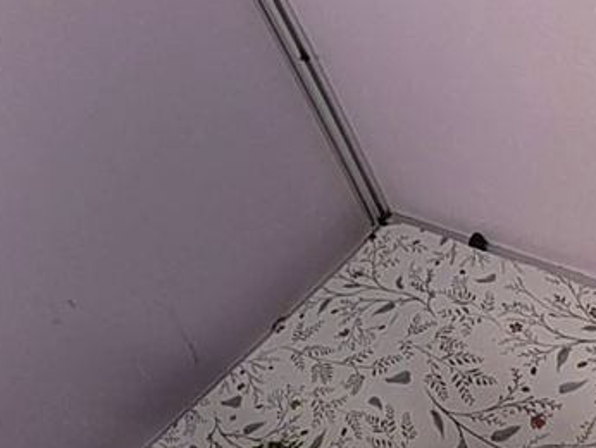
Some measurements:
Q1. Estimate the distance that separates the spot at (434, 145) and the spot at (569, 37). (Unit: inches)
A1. Around 10.9 inches.

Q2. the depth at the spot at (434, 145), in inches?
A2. Depth: 28.2 inches.

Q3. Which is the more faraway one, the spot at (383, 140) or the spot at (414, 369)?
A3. The more distant is the spot at (383, 140).

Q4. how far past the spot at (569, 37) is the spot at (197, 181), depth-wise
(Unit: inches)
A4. The spot at (197, 181) sits 12.1 inches further back.

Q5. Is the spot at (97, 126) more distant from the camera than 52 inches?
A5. no

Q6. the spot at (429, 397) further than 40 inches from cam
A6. no

